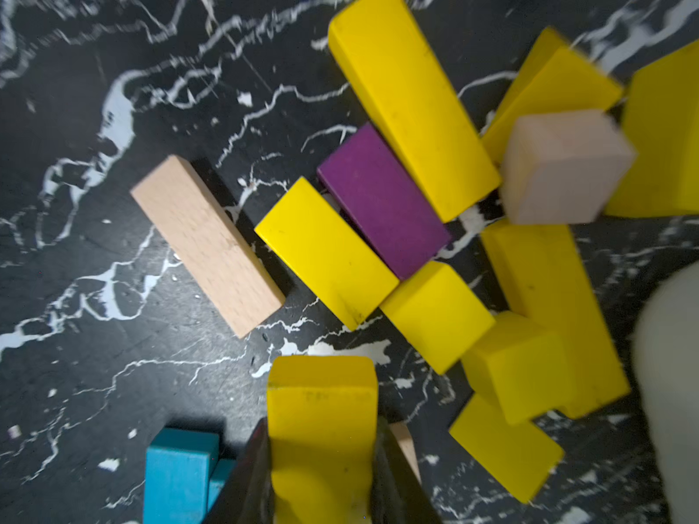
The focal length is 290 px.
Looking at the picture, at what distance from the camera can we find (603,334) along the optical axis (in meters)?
0.138

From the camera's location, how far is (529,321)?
13.1cm

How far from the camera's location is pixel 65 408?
0.430 feet

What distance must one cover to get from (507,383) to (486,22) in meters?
0.142

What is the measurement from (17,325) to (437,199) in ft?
0.657

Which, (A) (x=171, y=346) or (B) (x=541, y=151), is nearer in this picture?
(B) (x=541, y=151)

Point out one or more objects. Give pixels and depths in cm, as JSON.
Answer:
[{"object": "purple block", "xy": [381, 199], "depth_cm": 12.5}, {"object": "tan cube", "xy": [562, 167], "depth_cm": 10.8}, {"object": "table", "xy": [99, 386], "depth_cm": 13.2}]

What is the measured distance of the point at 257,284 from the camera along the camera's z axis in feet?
0.401

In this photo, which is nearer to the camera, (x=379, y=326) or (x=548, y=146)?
(x=548, y=146)

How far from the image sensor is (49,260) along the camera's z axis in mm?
124

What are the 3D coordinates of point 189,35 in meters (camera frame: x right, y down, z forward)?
(-0.069, -0.091, 0.122)

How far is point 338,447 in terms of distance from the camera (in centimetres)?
7.8

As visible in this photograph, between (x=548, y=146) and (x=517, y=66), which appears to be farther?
(x=517, y=66)

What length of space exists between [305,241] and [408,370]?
0.079 metres

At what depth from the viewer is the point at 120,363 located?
0.432ft

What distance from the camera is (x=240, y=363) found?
0.452ft

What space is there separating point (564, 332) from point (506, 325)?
0.027 m

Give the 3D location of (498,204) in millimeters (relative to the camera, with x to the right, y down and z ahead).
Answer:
(69, -25, 144)
